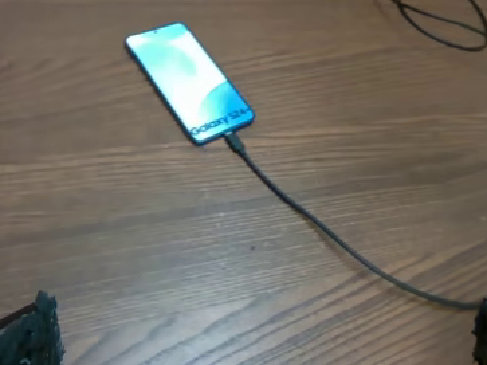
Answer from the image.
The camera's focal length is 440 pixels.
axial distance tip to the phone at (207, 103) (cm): 36.6
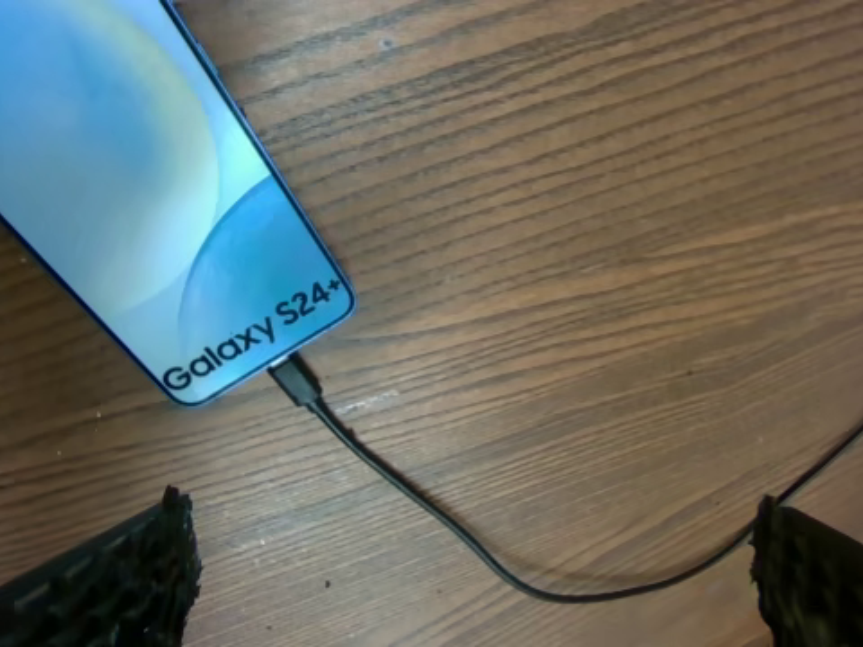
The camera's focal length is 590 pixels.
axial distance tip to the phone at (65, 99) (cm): 10.1
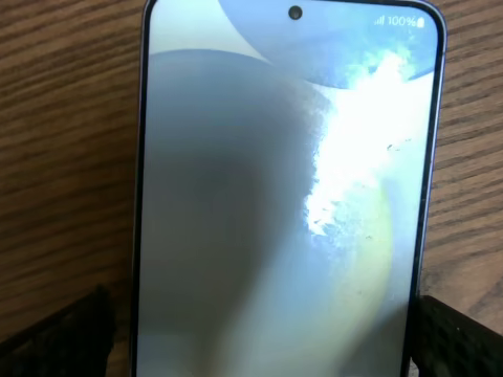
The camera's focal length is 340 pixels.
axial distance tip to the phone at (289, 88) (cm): 1.5
